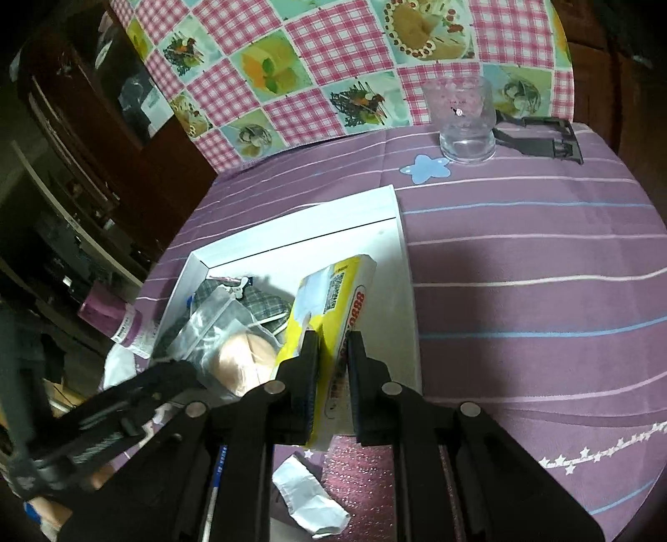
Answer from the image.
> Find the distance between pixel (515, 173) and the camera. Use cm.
20.8
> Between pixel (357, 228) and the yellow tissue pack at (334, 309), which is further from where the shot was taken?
pixel (357, 228)
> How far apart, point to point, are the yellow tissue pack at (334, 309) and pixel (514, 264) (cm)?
14.9
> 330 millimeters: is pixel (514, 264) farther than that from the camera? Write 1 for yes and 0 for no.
0
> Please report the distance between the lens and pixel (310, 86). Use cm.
32.7
